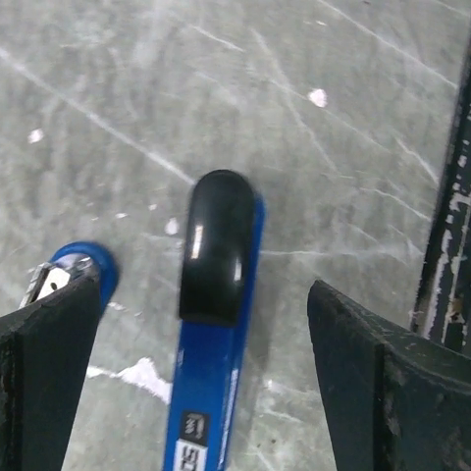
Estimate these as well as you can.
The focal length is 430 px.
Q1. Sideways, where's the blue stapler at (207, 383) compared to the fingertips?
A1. 0.001 m right.

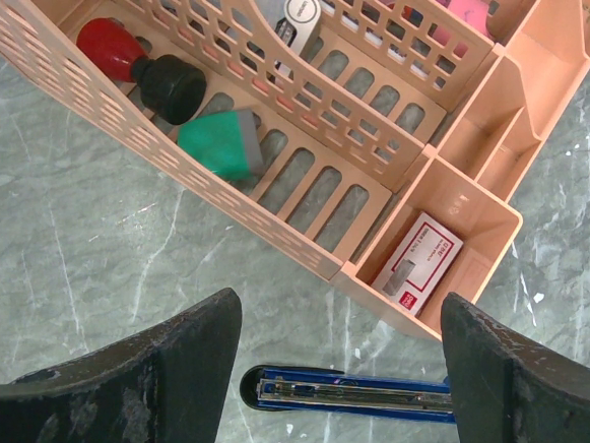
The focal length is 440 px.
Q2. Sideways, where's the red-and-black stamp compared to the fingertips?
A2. 0.143 m left.

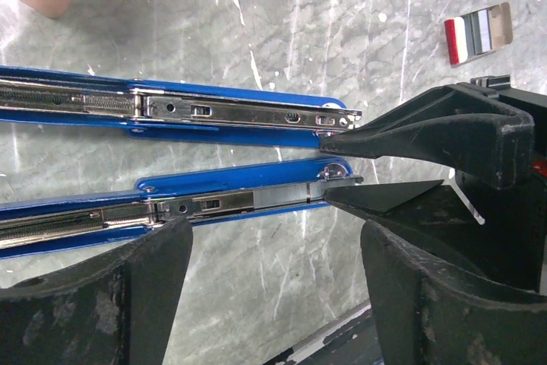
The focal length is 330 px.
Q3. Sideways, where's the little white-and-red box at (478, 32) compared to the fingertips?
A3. 0.176 m right.

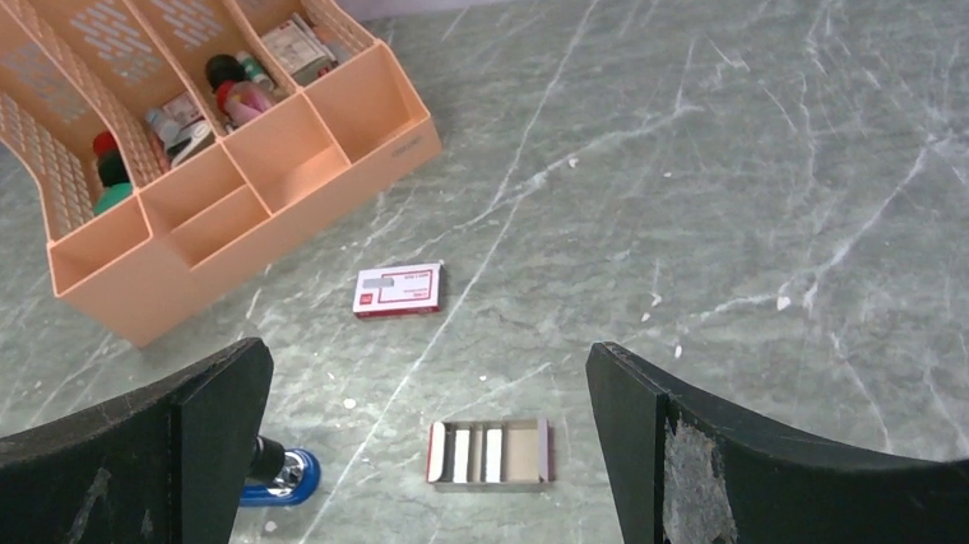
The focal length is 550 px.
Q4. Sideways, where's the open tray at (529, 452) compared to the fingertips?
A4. 0.056 m right.

